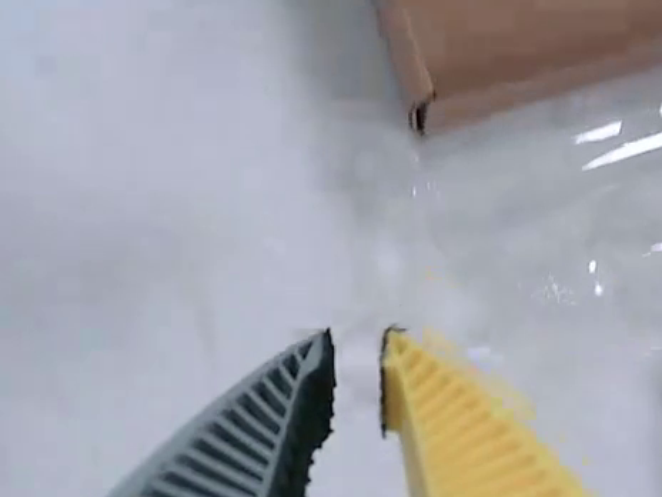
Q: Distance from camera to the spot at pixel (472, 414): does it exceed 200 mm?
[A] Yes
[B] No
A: B
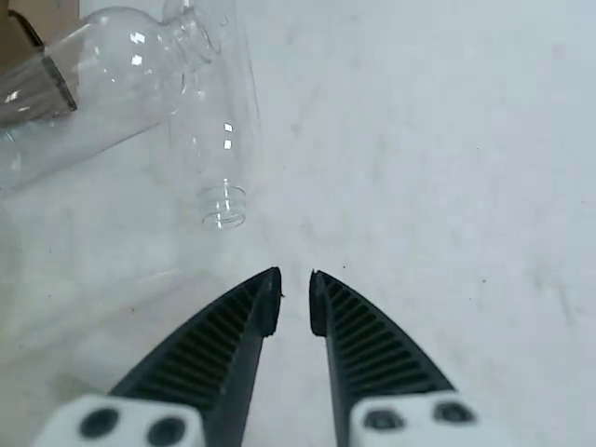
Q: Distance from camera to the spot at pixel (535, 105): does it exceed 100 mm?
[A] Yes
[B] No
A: A
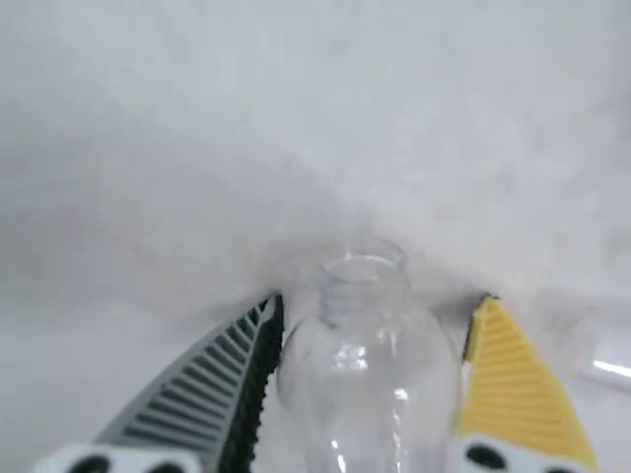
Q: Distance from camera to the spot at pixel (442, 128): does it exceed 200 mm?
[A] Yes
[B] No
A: B
